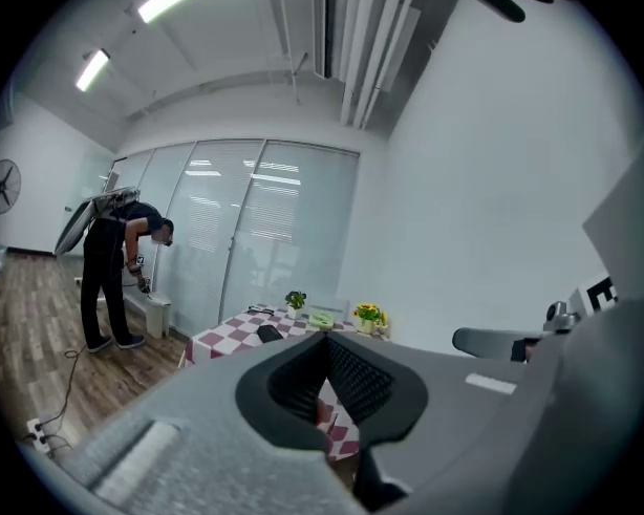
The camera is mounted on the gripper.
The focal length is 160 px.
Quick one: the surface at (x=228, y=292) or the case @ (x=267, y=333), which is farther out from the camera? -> the surface at (x=228, y=292)
